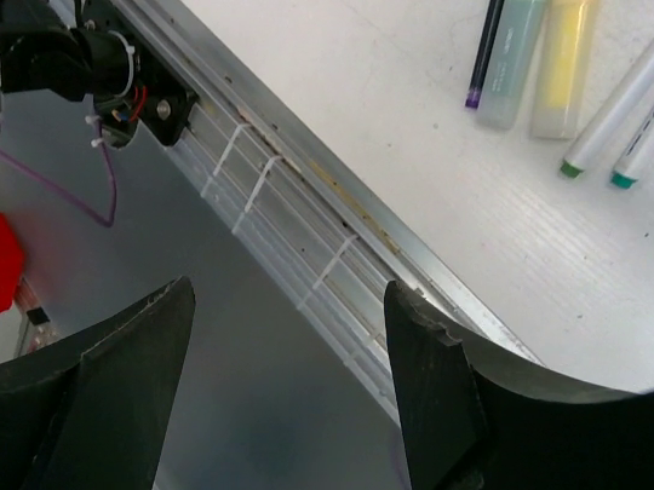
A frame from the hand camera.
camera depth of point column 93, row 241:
0.621 metres
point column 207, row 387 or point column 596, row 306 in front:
point column 596, row 306
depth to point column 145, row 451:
0.109 metres
